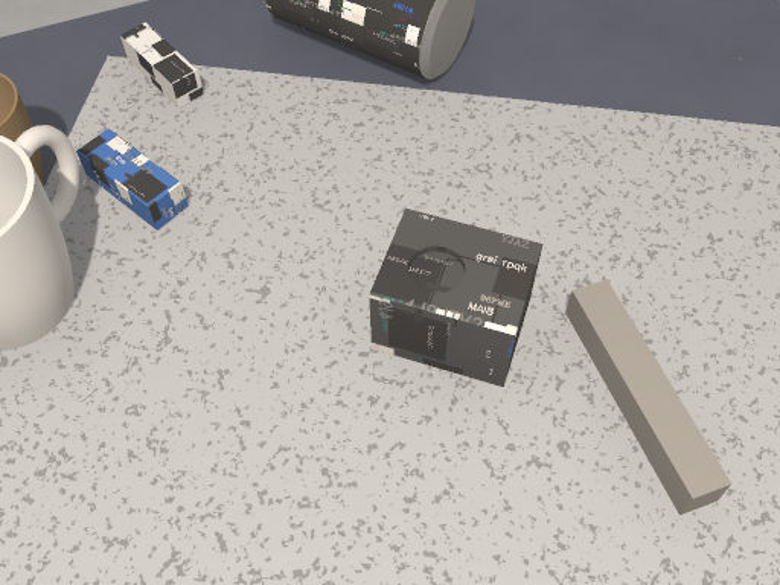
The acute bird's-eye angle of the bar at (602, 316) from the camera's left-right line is 70 deg.
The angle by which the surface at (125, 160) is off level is 0 deg.
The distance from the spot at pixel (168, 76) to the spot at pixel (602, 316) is 11.6 in.
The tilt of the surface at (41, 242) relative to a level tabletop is 88 deg.
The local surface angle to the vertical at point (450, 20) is 0 deg.
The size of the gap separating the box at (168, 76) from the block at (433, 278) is 7.2 in.
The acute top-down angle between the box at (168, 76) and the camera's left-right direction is 49 deg.
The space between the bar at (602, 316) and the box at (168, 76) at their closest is 10.4 in.
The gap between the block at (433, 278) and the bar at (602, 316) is 0.8 in.
